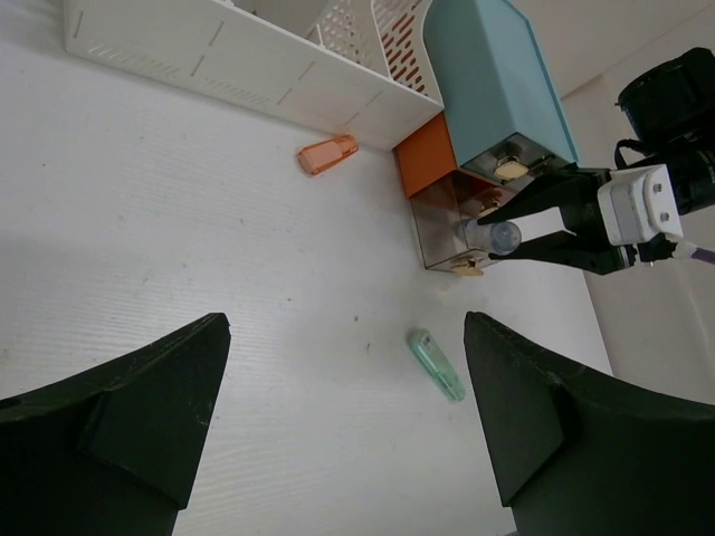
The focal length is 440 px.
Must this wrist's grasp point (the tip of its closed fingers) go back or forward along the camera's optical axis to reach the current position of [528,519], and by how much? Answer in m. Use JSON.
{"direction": "back", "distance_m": 0.055}

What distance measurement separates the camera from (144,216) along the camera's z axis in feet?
0.983

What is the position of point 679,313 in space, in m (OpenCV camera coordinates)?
(0.512, 0.062, 0.694)

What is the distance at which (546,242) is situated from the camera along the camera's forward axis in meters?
0.400

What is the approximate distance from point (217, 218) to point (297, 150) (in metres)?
0.123

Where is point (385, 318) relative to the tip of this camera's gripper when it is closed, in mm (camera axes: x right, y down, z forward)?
(30, 27, 272)

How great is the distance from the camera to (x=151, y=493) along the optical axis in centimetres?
9.6

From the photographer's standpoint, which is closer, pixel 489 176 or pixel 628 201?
pixel 628 201

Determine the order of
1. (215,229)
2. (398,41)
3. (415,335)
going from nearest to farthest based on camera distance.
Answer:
(215,229)
(415,335)
(398,41)

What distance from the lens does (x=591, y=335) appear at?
28.88 inches

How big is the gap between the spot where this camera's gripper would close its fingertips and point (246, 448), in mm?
188

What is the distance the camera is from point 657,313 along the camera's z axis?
0.717 meters

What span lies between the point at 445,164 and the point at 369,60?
12.9 centimetres

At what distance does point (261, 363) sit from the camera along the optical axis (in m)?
0.321

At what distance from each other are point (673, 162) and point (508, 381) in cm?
34.2

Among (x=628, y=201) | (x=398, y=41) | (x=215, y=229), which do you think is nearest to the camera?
(x=628, y=201)

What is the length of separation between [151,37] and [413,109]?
9.84 inches

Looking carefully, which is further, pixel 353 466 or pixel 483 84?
pixel 483 84

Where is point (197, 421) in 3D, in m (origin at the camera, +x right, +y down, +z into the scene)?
(-0.046, 0.041, 0.122)

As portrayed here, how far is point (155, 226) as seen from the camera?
302mm

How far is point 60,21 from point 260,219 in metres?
0.194

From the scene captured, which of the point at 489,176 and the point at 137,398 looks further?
the point at 489,176

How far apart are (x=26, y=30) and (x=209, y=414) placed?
312mm

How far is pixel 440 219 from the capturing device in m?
0.469

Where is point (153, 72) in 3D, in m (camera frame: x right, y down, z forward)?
(-0.158, -0.155, 0.331)

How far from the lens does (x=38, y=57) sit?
0.945ft

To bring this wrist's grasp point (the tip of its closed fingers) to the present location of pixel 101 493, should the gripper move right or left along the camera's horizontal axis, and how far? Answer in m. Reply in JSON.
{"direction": "left", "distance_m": 0.041}
